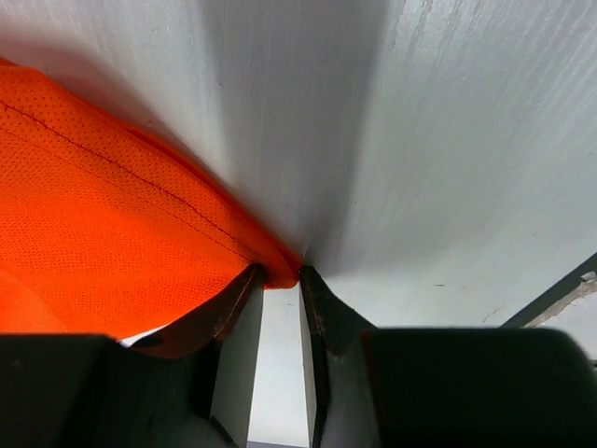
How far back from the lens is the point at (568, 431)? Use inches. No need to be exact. About 1 inch
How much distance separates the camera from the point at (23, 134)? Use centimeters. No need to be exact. About 10 centimeters
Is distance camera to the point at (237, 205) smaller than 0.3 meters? Yes
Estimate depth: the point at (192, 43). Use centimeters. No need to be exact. About 8 centimeters
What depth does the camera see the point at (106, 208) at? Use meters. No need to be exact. About 0.12 meters
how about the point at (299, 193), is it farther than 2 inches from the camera Yes
